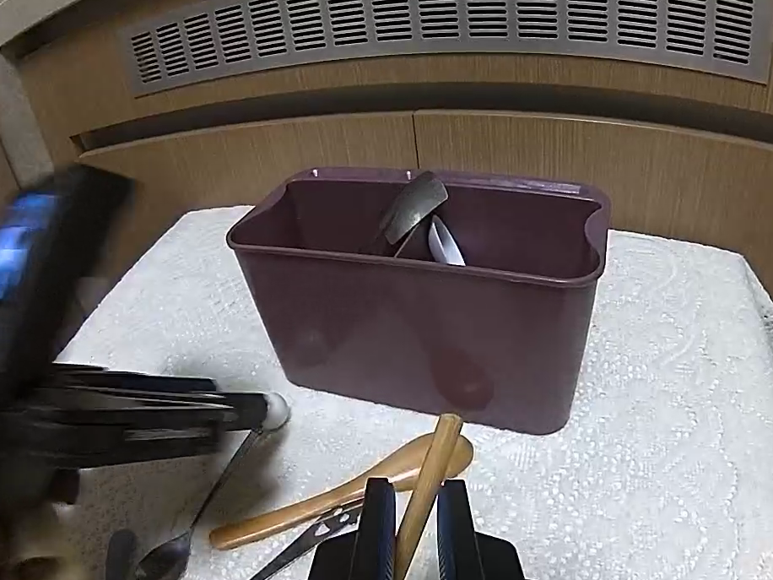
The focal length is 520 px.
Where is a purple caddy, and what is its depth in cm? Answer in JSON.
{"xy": [419, 327], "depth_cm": 24.3}
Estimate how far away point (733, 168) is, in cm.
34.2
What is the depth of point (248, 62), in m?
0.393
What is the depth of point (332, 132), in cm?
43.0
